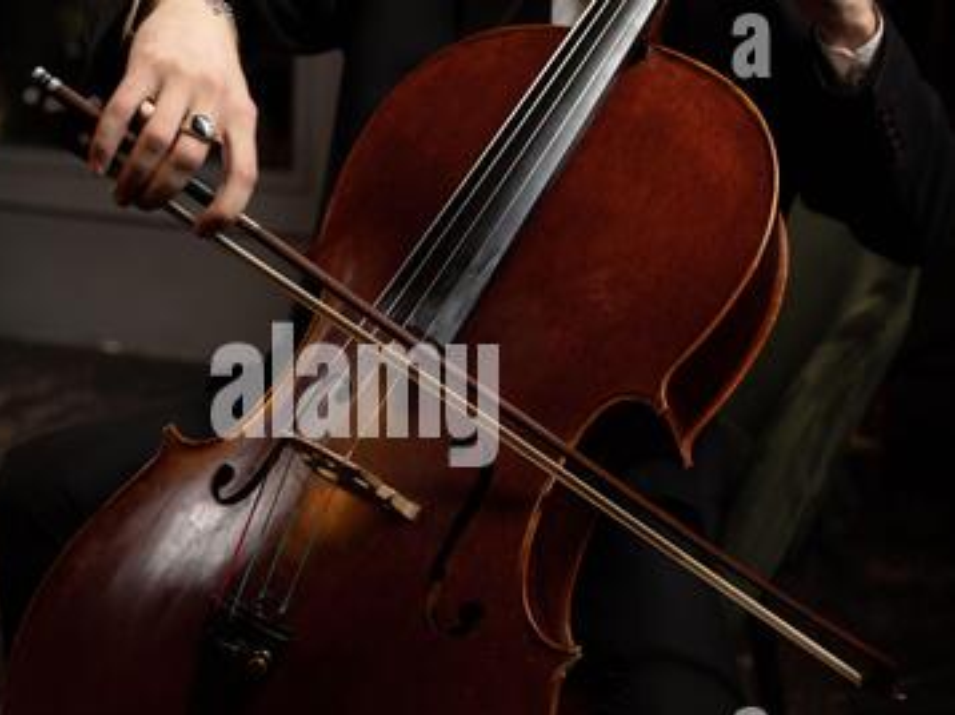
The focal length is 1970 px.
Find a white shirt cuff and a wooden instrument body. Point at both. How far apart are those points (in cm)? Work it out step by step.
White shirt cuff: pixel (854, 57), depth ~ 164.6 cm
Wooden instrument body: pixel (508, 540), depth ~ 149.8 cm
Offset in the image plane ~ 49.6 cm
Depth offset = 164.6 - 149.8 = 14.8 cm
Total distance = sqrt(offset in the image plane**2 + depth offset**2) = sqrt(49.6**2 + 14.8**2) = 51.8 cm
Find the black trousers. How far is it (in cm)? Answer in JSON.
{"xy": [617, 604], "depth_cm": 162.9}
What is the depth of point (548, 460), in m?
1.496
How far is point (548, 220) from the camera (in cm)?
161.3
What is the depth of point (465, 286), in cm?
157.5
